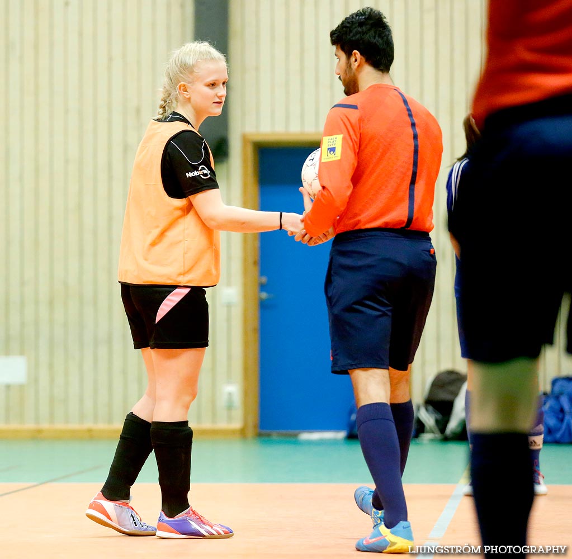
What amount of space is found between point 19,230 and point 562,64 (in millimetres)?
12220

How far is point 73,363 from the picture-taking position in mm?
14047

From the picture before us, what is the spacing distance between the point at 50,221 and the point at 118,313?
103cm

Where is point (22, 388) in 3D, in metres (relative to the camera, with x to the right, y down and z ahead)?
(-2.31, 0.96, 14.10)

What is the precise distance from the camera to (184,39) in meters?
14.0

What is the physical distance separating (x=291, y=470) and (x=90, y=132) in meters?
5.45

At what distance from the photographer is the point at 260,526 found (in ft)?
18.8

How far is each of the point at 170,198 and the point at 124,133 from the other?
8.69 m

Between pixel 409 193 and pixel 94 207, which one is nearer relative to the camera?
pixel 409 193

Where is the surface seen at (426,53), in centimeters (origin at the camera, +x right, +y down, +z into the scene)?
(122, -196, 1388)

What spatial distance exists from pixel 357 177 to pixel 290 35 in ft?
29.6

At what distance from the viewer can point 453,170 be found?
734 cm

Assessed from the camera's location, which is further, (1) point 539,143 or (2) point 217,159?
(2) point 217,159

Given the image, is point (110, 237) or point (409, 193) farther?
point (110, 237)

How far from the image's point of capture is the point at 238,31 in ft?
45.8

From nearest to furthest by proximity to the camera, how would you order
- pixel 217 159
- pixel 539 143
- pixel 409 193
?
pixel 539 143 → pixel 409 193 → pixel 217 159

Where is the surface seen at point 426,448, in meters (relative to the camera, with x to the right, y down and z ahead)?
(1.02, 1.23, 11.71)

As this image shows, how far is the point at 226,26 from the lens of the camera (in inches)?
539

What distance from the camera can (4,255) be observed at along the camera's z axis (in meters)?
14.2

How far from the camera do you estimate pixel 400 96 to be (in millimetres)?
5242

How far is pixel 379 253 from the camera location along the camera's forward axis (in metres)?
4.93

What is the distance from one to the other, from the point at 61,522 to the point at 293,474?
3402 mm

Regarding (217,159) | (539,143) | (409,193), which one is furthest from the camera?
(217,159)
